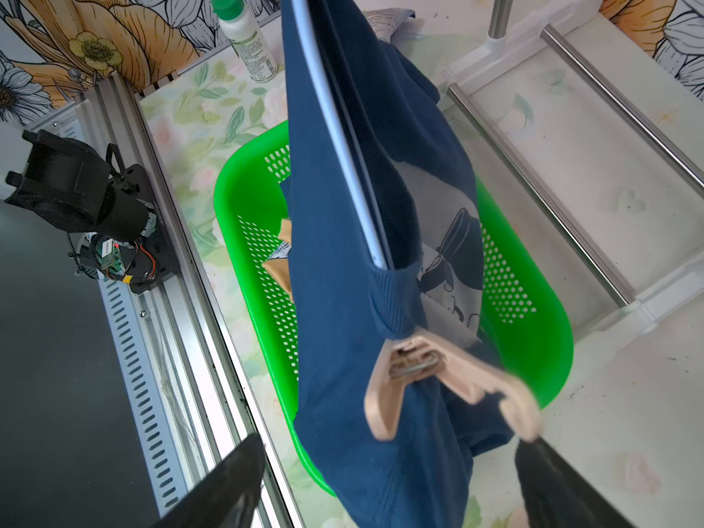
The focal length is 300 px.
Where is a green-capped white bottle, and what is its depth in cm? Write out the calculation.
Position in the image: (246, 41)
Edge pixels: (231, 44), (261, 30)
Size in pixels = sqrt((261 - 231)^2 + (44 - 30)^2) = 33 px
True size ≈ 4.8 cm
Distance from the camera = focal length * true size / size in pixels = 300 * 4.8 / 33 = 43.6 cm
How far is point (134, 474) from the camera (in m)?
0.365
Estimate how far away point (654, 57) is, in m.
0.446
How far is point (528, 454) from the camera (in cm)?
8.6
